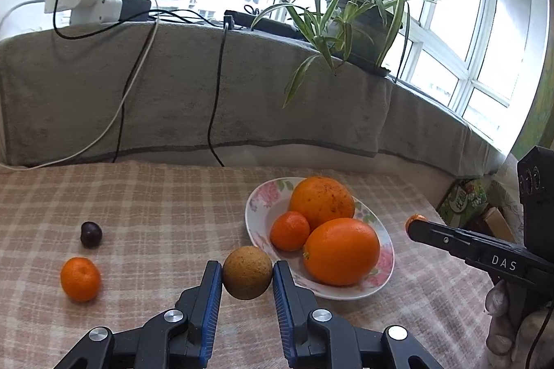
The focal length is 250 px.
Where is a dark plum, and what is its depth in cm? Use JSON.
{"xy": [91, 234], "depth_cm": 21.0}
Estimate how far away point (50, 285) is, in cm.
16.7
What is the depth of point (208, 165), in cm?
37.9
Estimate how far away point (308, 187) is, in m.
0.269
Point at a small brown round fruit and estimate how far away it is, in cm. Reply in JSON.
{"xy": [246, 273], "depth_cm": 11.1}
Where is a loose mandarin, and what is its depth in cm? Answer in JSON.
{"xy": [80, 278], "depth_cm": 16.1}
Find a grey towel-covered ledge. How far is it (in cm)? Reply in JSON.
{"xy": [171, 96], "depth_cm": 30.5}
